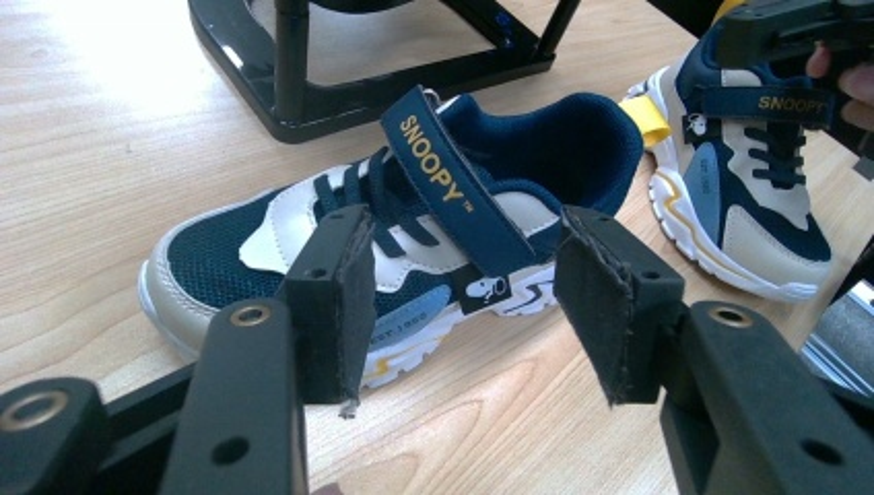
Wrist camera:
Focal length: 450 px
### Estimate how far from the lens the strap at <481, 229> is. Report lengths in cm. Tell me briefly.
The strap at <481, 229> appears at a camera distance of 16.0 cm.

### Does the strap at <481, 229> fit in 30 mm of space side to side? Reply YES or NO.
YES

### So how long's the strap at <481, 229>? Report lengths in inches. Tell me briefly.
From one end to the other, the strap at <481, 229> is roughly 3.0 in.

